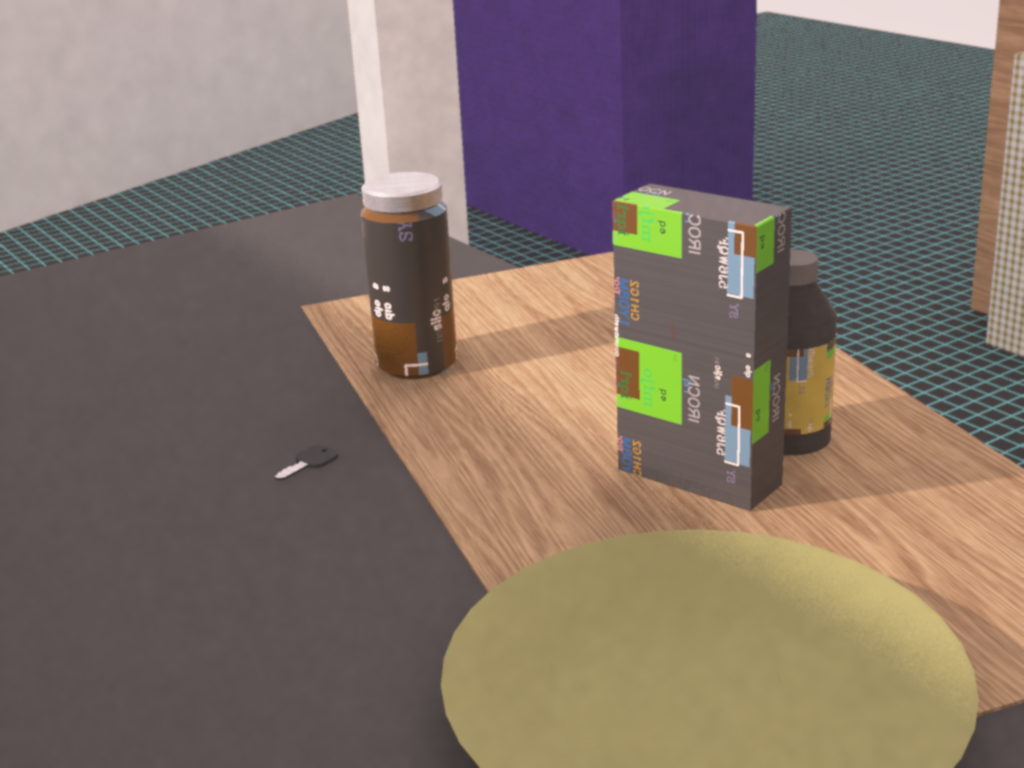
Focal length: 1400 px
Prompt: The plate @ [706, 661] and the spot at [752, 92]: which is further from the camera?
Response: the spot at [752, 92]

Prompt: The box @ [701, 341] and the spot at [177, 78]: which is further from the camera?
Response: the spot at [177, 78]

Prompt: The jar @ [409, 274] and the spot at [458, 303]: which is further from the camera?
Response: the spot at [458, 303]

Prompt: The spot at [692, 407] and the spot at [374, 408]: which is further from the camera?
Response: the spot at [374, 408]

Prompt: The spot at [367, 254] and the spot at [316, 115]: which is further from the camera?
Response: the spot at [316, 115]

